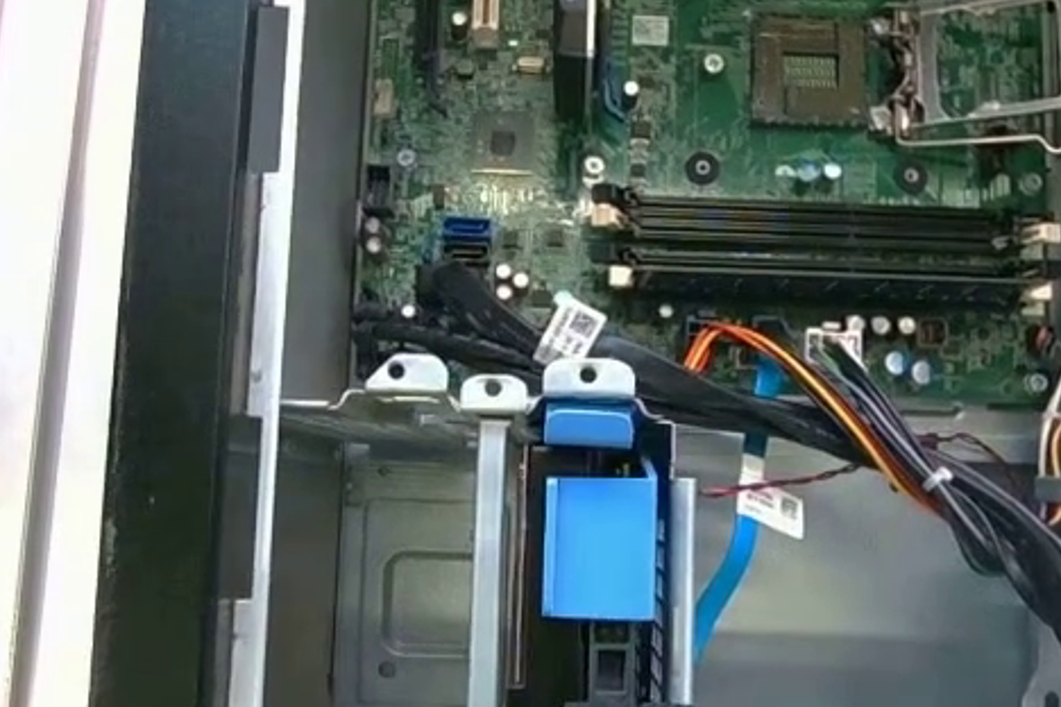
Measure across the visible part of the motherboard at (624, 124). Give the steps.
Physical span ≈ 23.6 cm
Opposite edges: (368, 124), (1028, 124)
Span in pixels = 1028 - 368 = 660 px
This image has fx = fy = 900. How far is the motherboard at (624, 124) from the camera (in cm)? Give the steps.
Distance = focal length · physical span / span in pixels = 900 · 23.6 / 660 = 32.2 cm
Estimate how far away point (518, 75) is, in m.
0.33
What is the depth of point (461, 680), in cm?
31.8
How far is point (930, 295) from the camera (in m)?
0.31
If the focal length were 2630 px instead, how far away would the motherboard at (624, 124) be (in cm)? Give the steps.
Distance = focal length · physical span / span in pixels = 2630 · 23.6 / 660 = 94.0 cm
